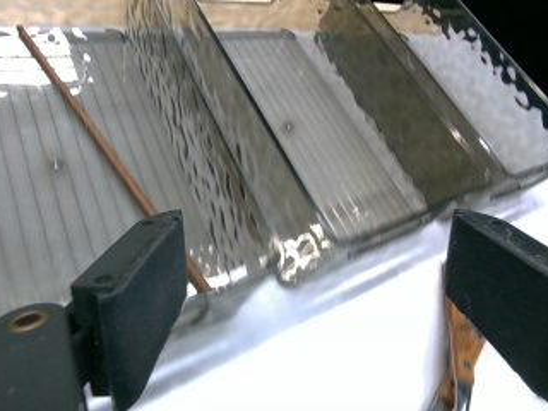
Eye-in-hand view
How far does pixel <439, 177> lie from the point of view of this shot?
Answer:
The depth is 30.8cm.
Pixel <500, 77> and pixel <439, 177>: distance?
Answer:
My estimate is 18.4cm.
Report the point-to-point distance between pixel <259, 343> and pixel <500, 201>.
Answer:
About 29.6cm, straight-line.
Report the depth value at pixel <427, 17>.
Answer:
Roughly 45.7cm.
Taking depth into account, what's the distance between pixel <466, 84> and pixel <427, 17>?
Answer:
It comes to 10.2cm.
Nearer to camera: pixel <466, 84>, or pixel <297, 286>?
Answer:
Pixel <297, 286> is closer.
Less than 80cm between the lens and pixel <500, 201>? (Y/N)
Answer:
Y
